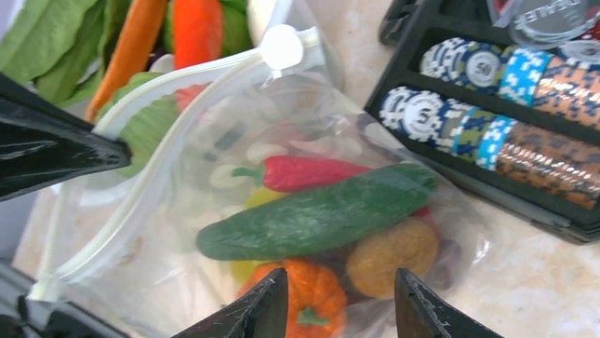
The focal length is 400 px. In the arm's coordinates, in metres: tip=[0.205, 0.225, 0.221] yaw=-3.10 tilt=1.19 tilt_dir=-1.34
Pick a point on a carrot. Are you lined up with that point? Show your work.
Carrot: at (139, 33)
Where the gripper would land if lowered straight down: (451, 309)
Gap right in the picture ~ -0.257 m
Gap up in the picture ~ 0.261 m
Picture right, in the arm's axes = (cos(yaw), sin(yaw)) = (cos(-3.10), sin(-3.10)) = (-0.999, -0.042)
Picture up, in the arm's axes = (-sin(yaw), cos(yaw)) = (0.042, -0.999)
Move = gap right * picture right + gap up * picture up = -0.257 * (-0.999, -0.042) + 0.261 * (0.042, -0.999) = (0.268, -0.250) m
Target = tip + move = (0.205, 0.225) + (0.268, -0.250) = (0.473, -0.025) m
Length of the move = sqrt(0.268**2 + (-0.250)**2) = 0.367 m
Lined up (within 0.02 m)? 0.367 >= 0.02, so no
